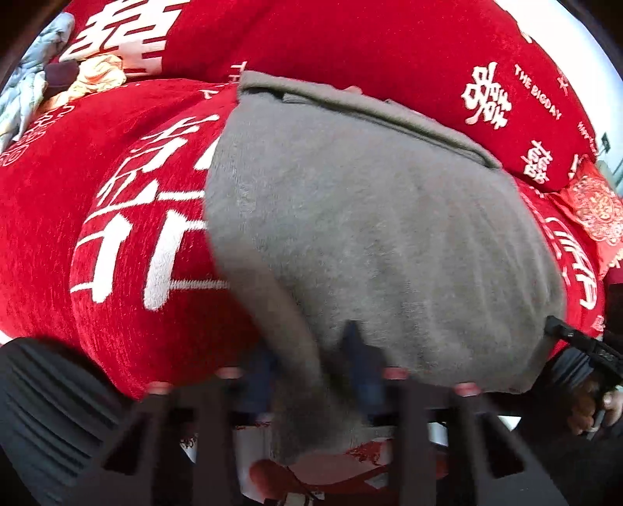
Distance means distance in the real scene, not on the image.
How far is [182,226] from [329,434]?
14.1 cm

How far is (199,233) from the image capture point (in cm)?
12.4

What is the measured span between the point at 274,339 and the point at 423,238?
0.113m

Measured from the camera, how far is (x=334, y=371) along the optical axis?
0.110m

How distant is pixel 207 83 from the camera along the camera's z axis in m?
0.347

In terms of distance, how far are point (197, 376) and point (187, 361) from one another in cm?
1.1

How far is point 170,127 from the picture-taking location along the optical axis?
186 millimetres

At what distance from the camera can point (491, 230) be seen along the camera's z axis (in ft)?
0.583

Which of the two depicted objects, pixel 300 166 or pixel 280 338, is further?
pixel 300 166

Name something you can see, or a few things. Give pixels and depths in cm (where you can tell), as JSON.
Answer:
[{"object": "grey knit garment", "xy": [370, 214], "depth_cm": 14.6}, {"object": "yellow cloth", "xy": [97, 78]}, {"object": "red cushion cover", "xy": [78, 253]}]

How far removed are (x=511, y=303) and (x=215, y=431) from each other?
212mm

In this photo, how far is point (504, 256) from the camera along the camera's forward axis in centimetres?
16.7

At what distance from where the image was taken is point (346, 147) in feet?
0.589

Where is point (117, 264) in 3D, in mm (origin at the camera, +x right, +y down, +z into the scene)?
(-120, -1, 110)

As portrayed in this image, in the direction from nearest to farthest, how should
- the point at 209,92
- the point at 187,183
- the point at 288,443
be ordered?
the point at 288,443 → the point at 187,183 → the point at 209,92

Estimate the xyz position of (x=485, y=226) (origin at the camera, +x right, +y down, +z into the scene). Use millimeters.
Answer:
(158, -36, 178)

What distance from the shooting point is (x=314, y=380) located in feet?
0.342

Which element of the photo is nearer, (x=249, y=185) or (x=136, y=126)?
(x=249, y=185)
